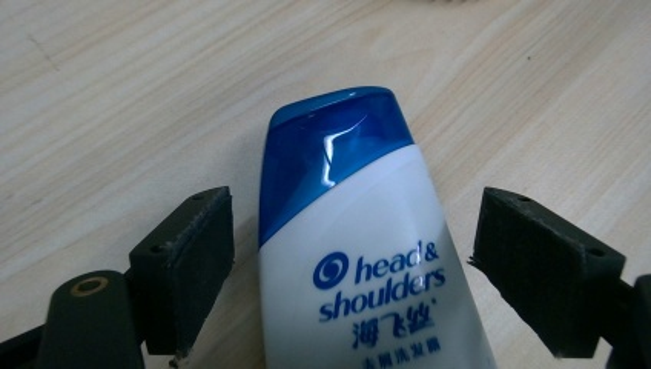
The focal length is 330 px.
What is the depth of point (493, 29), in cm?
14.6
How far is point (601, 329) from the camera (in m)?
0.063
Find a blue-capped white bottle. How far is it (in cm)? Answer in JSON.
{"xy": [369, 305], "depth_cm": 7.9}
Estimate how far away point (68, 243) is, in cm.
10.9
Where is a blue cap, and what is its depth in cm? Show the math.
Pixel: (340, 128)
Opposite edges: (262, 182), (392, 95)
Apparent size = √((392 − 262)² + (182 − 95)²) = 156 px
Physical size ≈ 4.6 cm
Distance from the camera = focal length × physical size / apparent size = 330 × 4.6 / 156 = 9.7 cm
